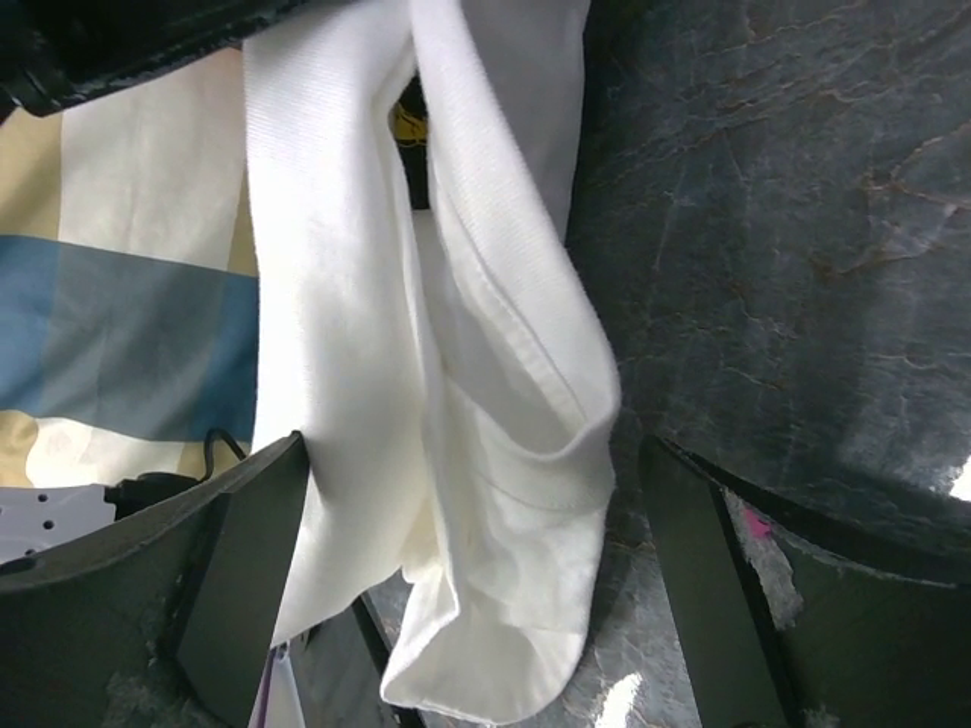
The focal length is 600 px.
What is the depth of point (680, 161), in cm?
18.0
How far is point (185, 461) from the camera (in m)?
0.536
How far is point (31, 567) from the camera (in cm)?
7.1
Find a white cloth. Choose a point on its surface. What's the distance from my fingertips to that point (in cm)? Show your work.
Where the fingertips would meet: pixel (475, 448), depth ≈ 14.9 cm
White cloth: pixel (436, 357), depth ≈ 14.3 cm
Forward = object depth - fingertip depth = 14.3 - 14.9 = -0.6 cm
Right of the fingertips ≈ -0.9 cm
Down from the fingertips ≈ -2.3 cm
Total distance = √(forward² + right² + down²) = √((-0.6)² + (-0.9)² + (-2.3)²) = 2.5 cm
